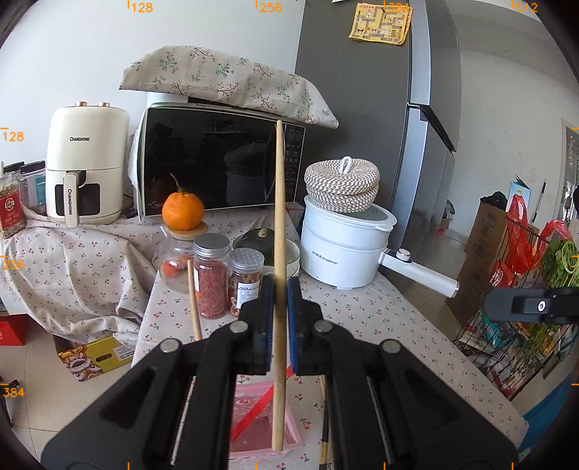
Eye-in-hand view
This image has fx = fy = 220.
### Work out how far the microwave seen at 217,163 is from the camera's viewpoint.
505 mm.

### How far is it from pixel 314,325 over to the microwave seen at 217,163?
496 mm.

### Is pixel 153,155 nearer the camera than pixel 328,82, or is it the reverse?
Pixel 153,155.

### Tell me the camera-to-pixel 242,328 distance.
77 mm.

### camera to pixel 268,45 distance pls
721 mm.

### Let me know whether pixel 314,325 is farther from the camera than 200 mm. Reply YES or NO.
NO.

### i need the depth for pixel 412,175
551 mm.

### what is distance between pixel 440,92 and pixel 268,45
712 mm.

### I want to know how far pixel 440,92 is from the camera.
505 mm.

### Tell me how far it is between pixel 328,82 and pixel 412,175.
477 mm.

